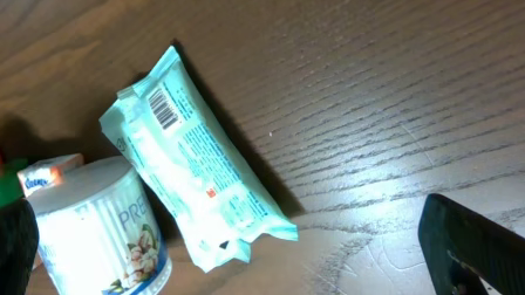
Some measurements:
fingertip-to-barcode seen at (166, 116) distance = 142 millimetres.
